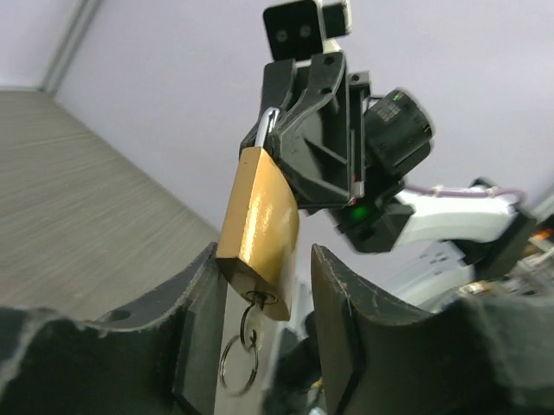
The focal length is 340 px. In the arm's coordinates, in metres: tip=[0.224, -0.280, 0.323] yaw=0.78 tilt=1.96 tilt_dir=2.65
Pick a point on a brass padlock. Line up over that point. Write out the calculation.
Brass padlock: pixel (256, 250)
Going straight down, the gripper lands at: (270, 250)
Gap right in the picture ~ -0.013 m
Gap up in the picture ~ -0.026 m
Picture right, in the arm's axes = (cos(yaw), sin(yaw)) = (cos(0.78), sin(0.78)) = (0.711, 0.703)
Picture up, in the arm's axes = (-sin(yaw), cos(yaw)) = (-0.703, 0.711)
Move = gap right * picture right + gap up * picture up = -0.013 * (0.711, 0.703) + (-0.026) * (-0.703, 0.711) = (0.009, -0.028) m
New position = tip + move = (0.224, -0.280) + (0.009, -0.028) = (0.233, -0.308) m
Length of the move = sqrt(0.009**2 + (-0.028)**2) = 0.029 m
Lined up to begin with (within 0.02 m)? 0.029 >= 0.02, so no
